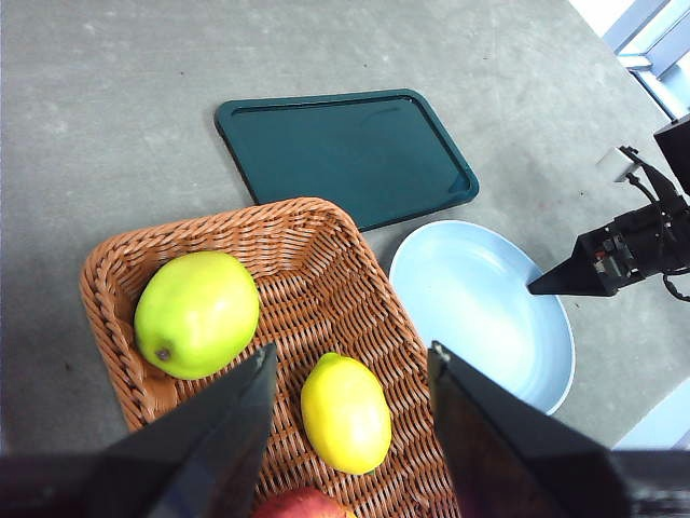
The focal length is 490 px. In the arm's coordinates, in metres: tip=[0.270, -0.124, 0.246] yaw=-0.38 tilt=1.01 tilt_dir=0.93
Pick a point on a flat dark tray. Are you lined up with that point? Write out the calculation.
Flat dark tray: at (345, 150)
Going straight down, the gripper lands at: (218, 499)
Gap right in the picture: about 0.081 m
Gap up in the picture: about 0.335 m
Picture right, in the arm's axes = (cos(yaw), sin(yaw)) = (cos(-0.38), sin(-0.38)) = (0.929, -0.371)
Picture up, in the arm's axes = (-sin(yaw), cos(yaw)) = (0.371, 0.929)
Move = gap right * picture right + gap up * picture up = 0.081 * (0.929, -0.371) + 0.335 * (0.371, 0.929) = (0.200, 0.281) m
Target = tip + move = (0.270, -0.124) + (0.200, 0.281) = (0.470, 0.157) m
Distance to move = sqrt(0.200^2 + 0.281^2) = 0.345 m
Lined up (within 0.02 m)? 0.345 >= 0.02, so no
